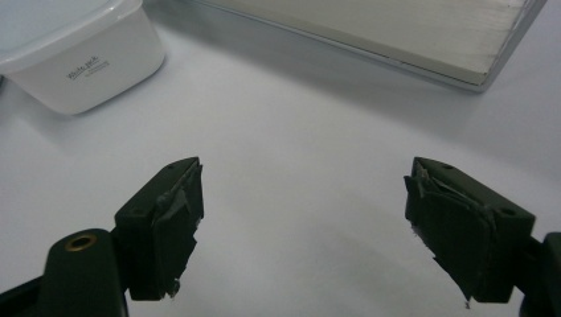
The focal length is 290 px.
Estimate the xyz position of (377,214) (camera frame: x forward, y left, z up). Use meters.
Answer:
(0.157, -0.053, -0.031)

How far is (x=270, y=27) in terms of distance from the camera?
0.821 feet

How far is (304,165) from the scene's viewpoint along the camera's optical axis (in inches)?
7.08

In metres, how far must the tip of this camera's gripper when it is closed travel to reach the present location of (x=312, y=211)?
0.06

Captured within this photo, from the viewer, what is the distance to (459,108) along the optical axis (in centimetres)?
18.0

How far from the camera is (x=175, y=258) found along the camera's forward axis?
7.5 centimetres

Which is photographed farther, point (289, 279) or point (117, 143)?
point (117, 143)

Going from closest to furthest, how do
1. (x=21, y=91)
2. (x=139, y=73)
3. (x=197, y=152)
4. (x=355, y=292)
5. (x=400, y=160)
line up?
(x=355, y=292) < (x=400, y=160) < (x=197, y=152) < (x=139, y=73) < (x=21, y=91)

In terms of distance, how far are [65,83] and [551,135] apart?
315mm

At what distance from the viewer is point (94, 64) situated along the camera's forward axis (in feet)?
0.68

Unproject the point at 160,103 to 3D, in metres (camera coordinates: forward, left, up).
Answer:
(0.228, 0.095, 0.043)

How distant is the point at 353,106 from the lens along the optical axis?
0.20 metres

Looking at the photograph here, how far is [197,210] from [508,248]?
8.3 centimetres

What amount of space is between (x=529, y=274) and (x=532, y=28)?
0.22m

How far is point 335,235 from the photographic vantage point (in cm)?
15.5

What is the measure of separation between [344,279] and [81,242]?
0.388 feet

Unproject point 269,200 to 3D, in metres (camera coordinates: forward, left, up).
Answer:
(0.173, 0.006, -0.025)

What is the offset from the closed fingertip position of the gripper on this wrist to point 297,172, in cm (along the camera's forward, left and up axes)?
(6.6, -0.2, -0.2)

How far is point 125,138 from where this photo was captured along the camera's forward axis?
217mm

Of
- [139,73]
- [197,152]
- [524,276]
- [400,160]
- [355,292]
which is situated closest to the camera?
[524,276]

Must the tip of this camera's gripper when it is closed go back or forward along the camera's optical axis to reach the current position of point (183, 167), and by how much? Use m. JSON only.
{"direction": "back", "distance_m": 0.022}

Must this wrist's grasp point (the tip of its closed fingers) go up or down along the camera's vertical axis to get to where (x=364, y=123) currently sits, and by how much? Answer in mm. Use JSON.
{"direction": "up", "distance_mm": 29}

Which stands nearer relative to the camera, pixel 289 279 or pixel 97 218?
pixel 289 279

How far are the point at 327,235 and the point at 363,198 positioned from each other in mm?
30

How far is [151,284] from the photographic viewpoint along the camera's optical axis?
6.8cm

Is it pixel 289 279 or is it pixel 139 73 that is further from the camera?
pixel 139 73

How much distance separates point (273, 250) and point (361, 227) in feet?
0.16
